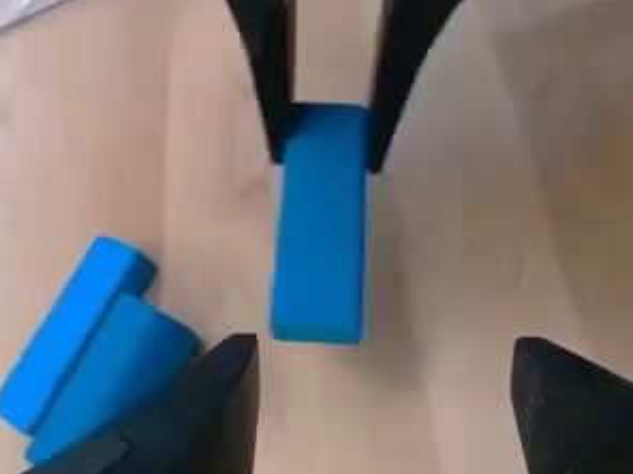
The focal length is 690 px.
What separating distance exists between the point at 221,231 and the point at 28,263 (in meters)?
0.096

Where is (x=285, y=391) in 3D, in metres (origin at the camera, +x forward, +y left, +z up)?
(0.223, 0.010, -0.050)

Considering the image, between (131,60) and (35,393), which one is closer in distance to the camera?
(35,393)

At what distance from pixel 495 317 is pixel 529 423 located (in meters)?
0.114

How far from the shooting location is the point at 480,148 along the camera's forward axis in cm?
23.5

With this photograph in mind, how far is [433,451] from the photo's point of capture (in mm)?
196

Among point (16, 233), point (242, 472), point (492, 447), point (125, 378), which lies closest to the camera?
point (242, 472)

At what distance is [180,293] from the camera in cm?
25.9

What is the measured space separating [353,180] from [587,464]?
4.99 inches

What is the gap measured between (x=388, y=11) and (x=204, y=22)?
0.542 ft

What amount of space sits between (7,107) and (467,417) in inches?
11.24

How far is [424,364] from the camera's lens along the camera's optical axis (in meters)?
0.209

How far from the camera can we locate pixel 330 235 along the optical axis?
0.188 metres

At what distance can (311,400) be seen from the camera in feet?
0.716

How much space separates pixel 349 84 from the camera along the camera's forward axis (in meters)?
0.273

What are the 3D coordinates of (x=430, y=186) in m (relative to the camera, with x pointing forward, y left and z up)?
(0.236, -0.039, 0.017)

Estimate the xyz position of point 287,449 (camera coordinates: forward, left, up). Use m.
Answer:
(0.214, 0.009, -0.066)

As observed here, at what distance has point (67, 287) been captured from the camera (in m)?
0.263

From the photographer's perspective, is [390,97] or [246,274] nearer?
[390,97]

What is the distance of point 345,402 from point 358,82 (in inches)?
4.96

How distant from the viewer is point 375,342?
0.219 m

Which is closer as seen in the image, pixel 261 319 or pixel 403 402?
pixel 403 402

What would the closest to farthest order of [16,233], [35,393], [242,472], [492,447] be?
[242,472]
[492,447]
[35,393]
[16,233]
